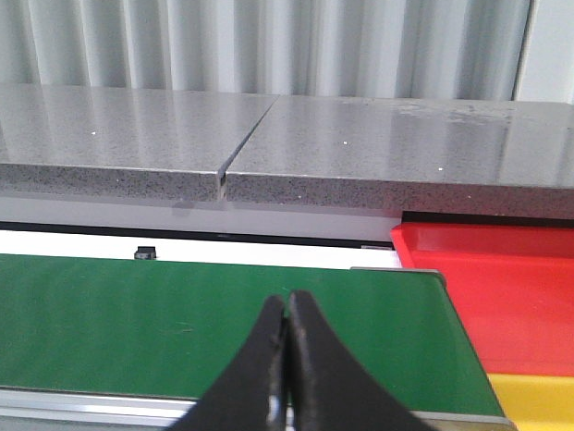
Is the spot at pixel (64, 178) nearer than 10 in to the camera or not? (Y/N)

N

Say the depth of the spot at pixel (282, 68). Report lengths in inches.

roughly 42.7 in

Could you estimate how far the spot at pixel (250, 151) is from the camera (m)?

roughly 0.621 m

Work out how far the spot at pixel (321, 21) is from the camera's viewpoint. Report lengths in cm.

roughly 104.2 cm

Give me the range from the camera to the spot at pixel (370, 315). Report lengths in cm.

roughly 32.9 cm

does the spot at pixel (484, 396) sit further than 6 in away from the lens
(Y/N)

Y

